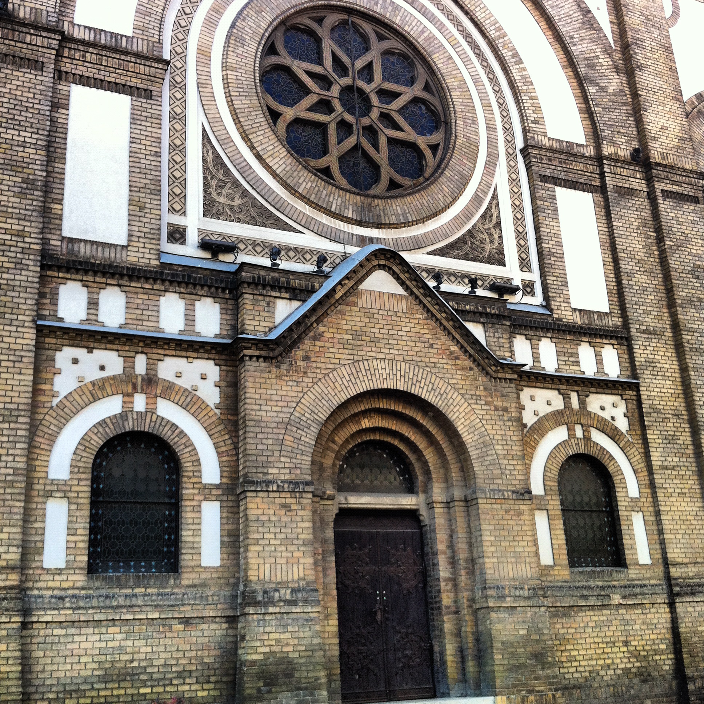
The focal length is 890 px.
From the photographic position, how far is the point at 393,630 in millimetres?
11656

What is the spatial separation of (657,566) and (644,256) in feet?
17.1

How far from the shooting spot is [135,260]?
11438 millimetres

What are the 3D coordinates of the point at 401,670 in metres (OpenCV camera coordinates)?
(0.64, 4.11, 11.53)

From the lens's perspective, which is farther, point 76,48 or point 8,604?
point 76,48

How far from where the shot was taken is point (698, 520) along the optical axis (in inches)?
549

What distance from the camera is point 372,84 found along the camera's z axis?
47.6ft

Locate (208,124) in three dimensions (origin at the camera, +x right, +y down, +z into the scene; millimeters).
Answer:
(-2059, -3260, 12820)

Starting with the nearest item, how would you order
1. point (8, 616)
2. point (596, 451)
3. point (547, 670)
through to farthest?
point (8, 616)
point (547, 670)
point (596, 451)

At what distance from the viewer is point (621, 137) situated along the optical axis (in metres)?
16.1

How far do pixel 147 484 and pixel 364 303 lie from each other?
12.2 feet

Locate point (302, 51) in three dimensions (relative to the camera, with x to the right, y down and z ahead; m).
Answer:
(-0.80, -4.82, 14.30)

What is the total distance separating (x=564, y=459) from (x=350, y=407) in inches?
140

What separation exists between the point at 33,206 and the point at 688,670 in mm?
10992

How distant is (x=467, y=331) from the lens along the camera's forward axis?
12453mm

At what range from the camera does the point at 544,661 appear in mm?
11500

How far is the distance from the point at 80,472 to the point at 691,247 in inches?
434

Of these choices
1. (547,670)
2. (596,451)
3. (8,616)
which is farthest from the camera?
(596,451)

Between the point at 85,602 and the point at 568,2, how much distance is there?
1349 cm

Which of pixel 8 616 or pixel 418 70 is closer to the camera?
pixel 8 616

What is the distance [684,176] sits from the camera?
1614cm

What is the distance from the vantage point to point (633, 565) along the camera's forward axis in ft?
43.6
